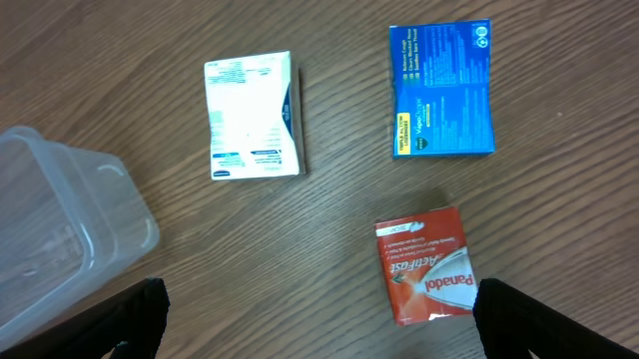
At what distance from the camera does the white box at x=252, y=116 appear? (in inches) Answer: 11.3 inches
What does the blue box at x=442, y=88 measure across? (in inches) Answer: 3.0 inches
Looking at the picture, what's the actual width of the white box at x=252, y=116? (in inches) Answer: 3.3 inches
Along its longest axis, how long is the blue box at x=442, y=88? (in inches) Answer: 4.4 inches
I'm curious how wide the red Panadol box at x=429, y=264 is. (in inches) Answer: 2.7 inches
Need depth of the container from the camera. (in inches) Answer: 14.0 inches
